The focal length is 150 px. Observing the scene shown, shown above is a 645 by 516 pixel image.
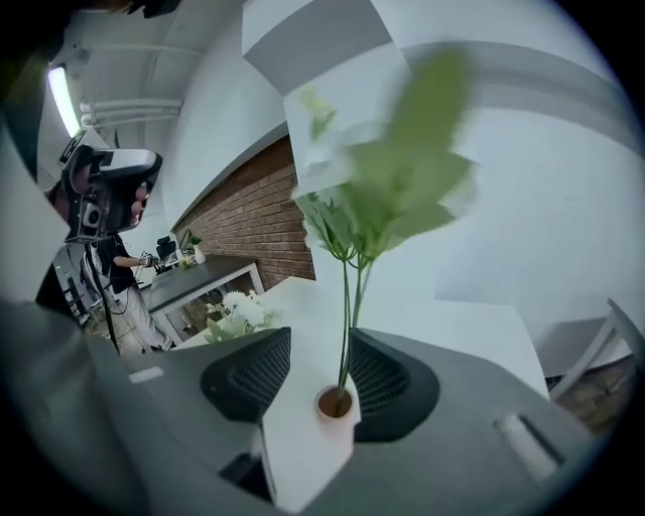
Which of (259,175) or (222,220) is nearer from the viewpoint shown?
(259,175)

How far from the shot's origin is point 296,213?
29.04 inches

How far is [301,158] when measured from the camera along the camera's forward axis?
17.27 inches

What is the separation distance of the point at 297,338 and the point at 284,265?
0.636 metres

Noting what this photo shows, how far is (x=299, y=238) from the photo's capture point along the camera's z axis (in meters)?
0.790

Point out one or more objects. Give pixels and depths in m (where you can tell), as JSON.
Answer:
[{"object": "grey table", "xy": [201, 278], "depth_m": 0.891}, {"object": "small pink vase", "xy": [336, 405]}]

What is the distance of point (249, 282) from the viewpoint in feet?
3.698

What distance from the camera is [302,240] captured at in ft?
2.567

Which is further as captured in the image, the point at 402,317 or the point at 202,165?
the point at 202,165

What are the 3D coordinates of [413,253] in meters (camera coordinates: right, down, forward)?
(0.241, -0.007, 0.360)

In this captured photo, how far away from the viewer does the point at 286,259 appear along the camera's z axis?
2.974 feet

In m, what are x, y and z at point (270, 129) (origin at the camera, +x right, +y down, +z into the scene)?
(-0.204, -0.512, 0.495)

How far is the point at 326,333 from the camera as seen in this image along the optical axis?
13.76 inches

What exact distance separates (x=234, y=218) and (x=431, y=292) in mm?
1295

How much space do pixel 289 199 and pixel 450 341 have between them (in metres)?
0.804

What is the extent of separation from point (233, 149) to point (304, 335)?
938mm

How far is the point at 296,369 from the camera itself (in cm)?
26.5
